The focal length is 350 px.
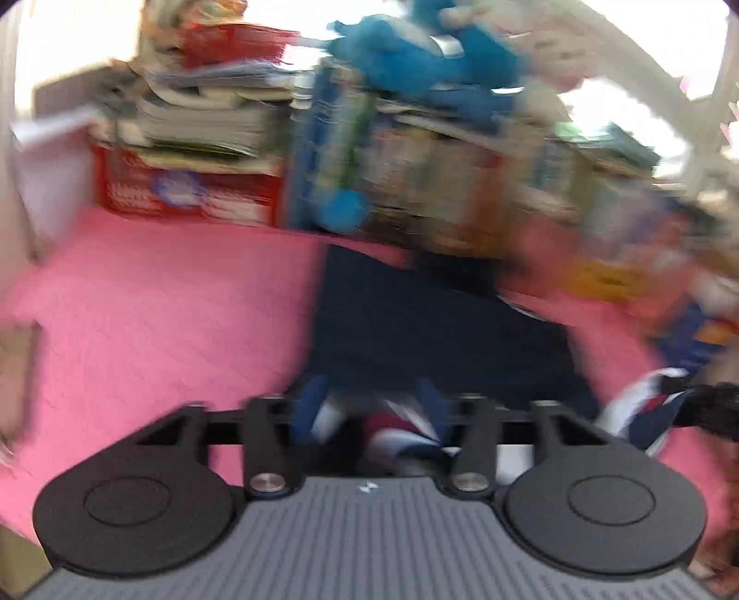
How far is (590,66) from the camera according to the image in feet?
1.506

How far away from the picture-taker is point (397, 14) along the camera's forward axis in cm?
42.6

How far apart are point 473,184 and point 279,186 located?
0.343m

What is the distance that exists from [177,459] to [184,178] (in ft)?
1.864

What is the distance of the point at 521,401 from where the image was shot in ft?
1.309

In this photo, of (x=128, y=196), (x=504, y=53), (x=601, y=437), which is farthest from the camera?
(x=128, y=196)

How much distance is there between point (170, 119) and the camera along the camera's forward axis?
38.6cm

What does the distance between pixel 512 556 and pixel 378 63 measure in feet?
1.856

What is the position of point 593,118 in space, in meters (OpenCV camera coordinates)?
(0.528, -0.438, 0.616)

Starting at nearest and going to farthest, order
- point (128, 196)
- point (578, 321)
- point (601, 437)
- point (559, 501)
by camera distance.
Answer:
point (559, 501)
point (601, 437)
point (128, 196)
point (578, 321)

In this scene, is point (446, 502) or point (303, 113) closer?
point (446, 502)

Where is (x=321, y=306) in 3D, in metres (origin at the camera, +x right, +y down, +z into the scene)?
(-0.065, 0.007, 0.432)

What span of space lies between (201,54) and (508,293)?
697 mm

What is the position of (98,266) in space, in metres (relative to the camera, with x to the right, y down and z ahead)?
(-0.408, -0.051, 0.392)

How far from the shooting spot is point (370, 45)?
40.9cm

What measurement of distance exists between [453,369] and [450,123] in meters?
0.401

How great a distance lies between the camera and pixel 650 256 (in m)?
0.668

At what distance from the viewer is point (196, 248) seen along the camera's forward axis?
48.1cm

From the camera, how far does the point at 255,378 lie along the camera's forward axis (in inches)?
13.95

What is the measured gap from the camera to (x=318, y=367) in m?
0.371

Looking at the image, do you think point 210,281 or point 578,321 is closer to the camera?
point 210,281

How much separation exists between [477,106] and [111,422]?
26.71 inches

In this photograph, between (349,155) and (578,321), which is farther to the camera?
(578,321)
